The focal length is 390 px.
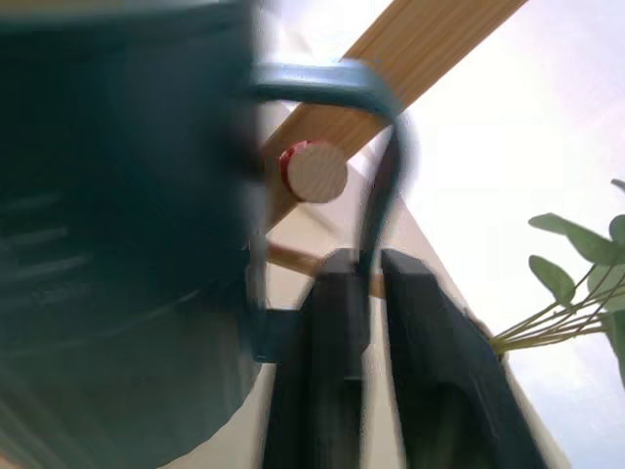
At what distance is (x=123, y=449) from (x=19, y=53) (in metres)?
0.088

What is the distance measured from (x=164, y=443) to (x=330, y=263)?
6.4 centimetres

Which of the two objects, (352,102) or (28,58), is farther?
(352,102)

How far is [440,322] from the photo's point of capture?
6.8cm

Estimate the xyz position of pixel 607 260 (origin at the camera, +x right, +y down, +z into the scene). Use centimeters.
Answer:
(22.6, 2.0, 28.7)

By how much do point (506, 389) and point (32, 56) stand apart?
8.3 cm

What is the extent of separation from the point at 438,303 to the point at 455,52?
0.072 m

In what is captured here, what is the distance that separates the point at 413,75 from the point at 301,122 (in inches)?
1.33

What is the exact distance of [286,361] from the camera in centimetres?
6.5

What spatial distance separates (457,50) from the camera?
0.104 meters

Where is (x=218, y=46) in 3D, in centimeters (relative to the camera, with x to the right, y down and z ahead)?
(-1.5, -3.1, 6.3)

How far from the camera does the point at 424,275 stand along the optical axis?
0.258 feet

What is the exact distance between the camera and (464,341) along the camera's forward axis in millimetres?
65

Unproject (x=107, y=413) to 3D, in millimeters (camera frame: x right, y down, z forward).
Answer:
(-43, 38, 81)

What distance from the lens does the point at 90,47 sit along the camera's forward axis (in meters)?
0.050

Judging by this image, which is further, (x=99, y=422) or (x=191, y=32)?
(x=99, y=422)

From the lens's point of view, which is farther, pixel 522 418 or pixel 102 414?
pixel 102 414

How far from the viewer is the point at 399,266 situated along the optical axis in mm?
82

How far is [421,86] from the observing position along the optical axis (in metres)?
0.110

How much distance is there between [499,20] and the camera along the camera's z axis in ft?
0.328

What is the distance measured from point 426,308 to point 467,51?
7.5cm
